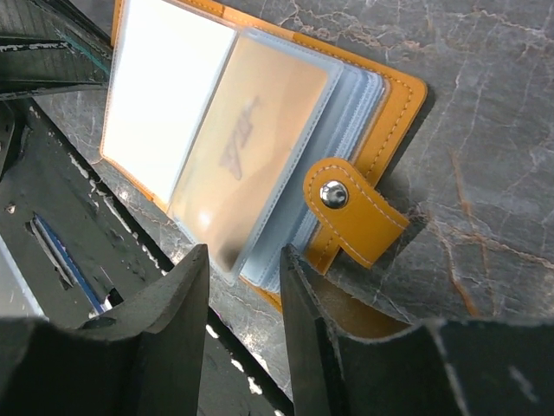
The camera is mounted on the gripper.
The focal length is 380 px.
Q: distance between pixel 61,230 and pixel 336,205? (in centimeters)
Around 22.0 centimeters.

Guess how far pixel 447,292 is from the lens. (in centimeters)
Roughly 12.9 centimeters from the viewpoint.

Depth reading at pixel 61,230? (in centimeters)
About 25.6 centimeters.

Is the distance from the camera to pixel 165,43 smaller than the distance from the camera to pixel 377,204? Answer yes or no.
no

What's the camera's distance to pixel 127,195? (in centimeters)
Maybe 21.8 centimeters.

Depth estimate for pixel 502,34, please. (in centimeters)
Its depth is about 12.0 centimeters.

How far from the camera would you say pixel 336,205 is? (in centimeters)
12.1 centimeters.

